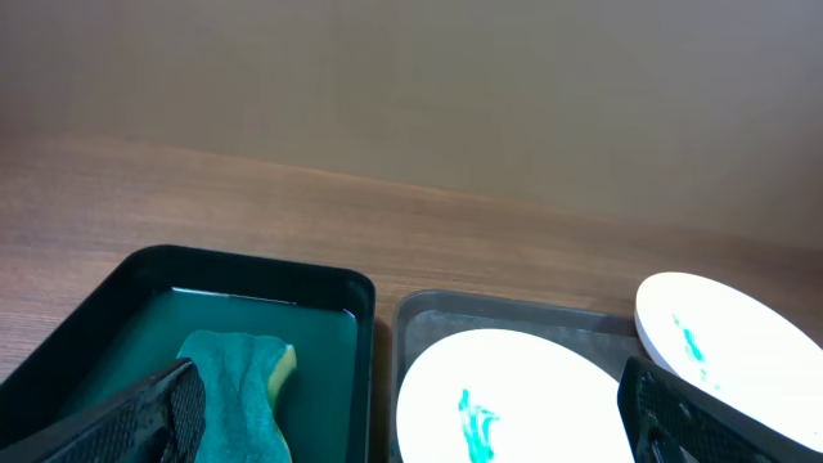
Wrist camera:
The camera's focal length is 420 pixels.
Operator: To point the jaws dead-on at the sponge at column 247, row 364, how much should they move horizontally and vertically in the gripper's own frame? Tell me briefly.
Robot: It's 10.0 cm left and 11.1 cm down.
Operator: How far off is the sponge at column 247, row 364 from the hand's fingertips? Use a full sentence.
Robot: The sponge at column 247, row 364 sits 19.2 cm from the gripper's fingertips.
